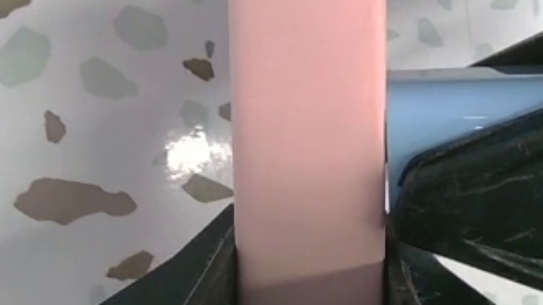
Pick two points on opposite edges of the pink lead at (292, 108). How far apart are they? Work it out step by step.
Physical size: about 2.5 cm
Edges: (234, 108), (384, 108)
Size in the image = 384 - 234 = 150 px
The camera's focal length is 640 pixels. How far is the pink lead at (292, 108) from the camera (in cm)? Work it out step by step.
Depth = focal length * physical size / size in the image = 640 * 2.5 / 150 = 10.7 cm
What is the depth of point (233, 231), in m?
0.120
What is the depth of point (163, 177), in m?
0.185
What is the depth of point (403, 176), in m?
0.109
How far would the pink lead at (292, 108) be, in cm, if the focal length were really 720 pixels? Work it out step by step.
Depth = focal length * physical size / size in the image = 720 * 2.5 / 150 = 12.0 cm
